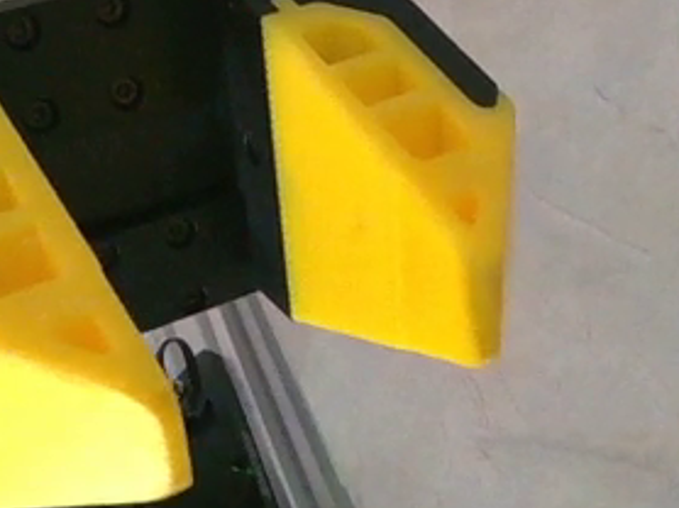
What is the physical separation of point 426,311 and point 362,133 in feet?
0.09

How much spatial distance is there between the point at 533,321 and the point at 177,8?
0.990 feet

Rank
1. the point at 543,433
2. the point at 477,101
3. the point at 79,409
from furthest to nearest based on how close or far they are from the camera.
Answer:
1. the point at 543,433
2. the point at 477,101
3. the point at 79,409

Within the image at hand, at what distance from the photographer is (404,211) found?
5.29 inches

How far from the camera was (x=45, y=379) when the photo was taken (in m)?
0.10

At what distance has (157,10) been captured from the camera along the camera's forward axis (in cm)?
16.2

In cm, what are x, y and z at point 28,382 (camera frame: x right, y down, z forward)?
(-3.4, 1.4, 10.1)

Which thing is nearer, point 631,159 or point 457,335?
point 457,335

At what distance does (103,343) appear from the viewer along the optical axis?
10.3 centimetres

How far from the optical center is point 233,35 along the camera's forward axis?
167 mm

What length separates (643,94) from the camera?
444 mm

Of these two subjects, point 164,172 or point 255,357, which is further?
point 255,357

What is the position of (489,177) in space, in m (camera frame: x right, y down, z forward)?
(0.020, -0.010, 0.135)

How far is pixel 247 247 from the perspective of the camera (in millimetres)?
190

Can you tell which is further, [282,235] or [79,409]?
[282,235]

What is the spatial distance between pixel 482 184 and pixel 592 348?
29.3cm

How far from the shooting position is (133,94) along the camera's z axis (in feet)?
0.54

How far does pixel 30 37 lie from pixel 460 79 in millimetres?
69

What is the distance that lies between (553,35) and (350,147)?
383 mm

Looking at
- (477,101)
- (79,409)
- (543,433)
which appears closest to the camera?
(79,409)

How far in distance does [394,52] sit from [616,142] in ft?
1.03

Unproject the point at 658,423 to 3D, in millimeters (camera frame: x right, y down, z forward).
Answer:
(118, 64, 377)

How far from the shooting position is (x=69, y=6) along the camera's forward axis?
154mm
